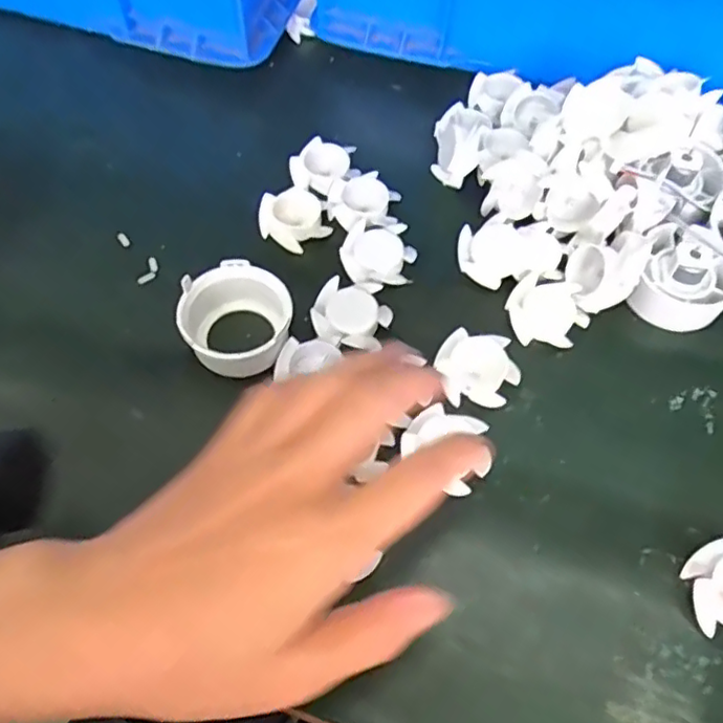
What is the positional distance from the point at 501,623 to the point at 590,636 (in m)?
0.036

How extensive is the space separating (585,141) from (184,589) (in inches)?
12.37

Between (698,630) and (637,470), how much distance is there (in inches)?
2.82

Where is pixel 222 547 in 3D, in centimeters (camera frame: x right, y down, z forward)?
(-4.2, 5.6, 18.8)

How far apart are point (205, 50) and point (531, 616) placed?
38.6 cm

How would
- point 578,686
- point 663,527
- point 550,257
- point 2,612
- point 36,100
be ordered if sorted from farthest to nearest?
point 36,100
point 550,257
point 663,527
point 578,686
point 2,612

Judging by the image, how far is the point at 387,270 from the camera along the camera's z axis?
346 millimetres

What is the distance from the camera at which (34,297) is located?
1.134 feet

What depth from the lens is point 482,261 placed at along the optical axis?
1.130 feet

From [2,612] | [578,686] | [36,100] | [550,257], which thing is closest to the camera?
[2,612]

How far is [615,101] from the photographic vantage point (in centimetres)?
35.4

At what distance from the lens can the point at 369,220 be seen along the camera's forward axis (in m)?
0.354

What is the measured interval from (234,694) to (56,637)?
0.053 m

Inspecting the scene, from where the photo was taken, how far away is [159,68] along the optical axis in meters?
0.420

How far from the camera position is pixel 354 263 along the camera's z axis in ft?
1.127

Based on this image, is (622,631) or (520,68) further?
(520,68)

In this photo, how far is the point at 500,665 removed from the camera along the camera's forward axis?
0.256 m

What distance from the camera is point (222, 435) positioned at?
229 mm

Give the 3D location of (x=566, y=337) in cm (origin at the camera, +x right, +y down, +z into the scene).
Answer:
(10.8, -1.2, 33.1)

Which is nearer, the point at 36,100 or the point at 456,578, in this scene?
the point at 456,578

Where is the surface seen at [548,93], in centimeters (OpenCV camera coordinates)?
(11.8, -16.9, 39.7)

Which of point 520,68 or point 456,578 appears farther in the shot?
point 520,68

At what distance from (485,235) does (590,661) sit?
0.215m
